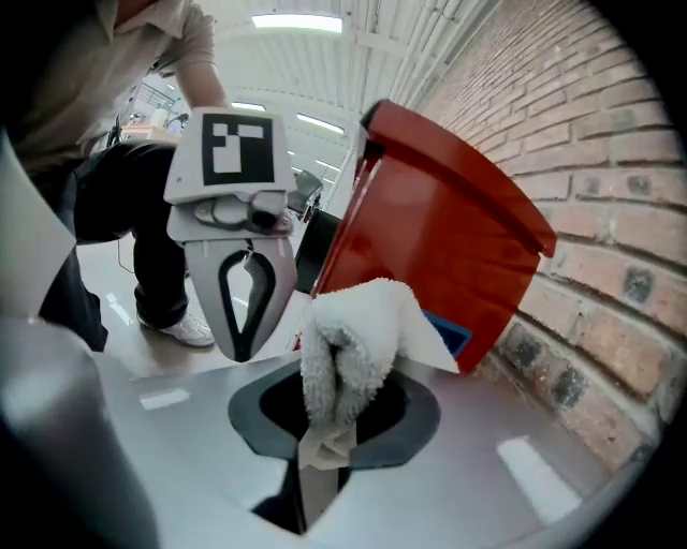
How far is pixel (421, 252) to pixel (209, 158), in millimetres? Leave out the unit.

183

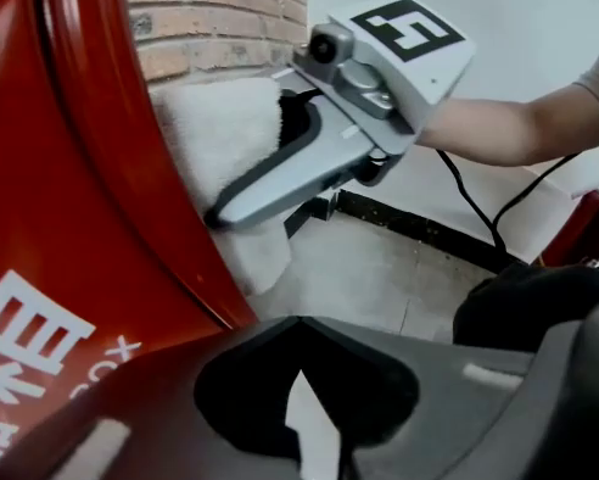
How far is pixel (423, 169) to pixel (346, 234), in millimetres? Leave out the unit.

301

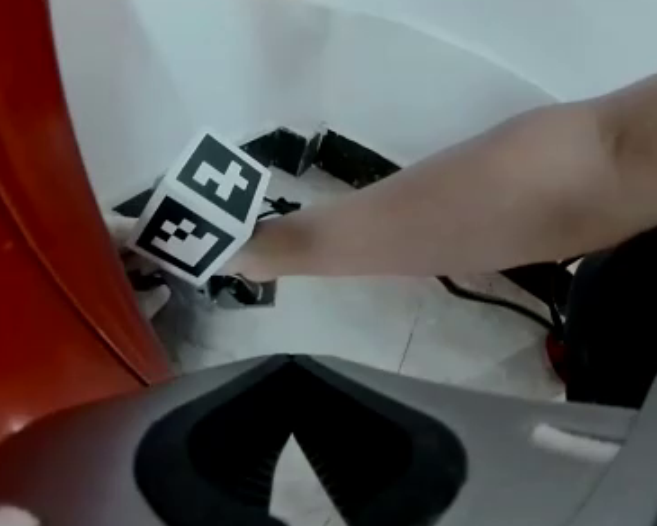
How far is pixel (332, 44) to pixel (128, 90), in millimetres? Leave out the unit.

389

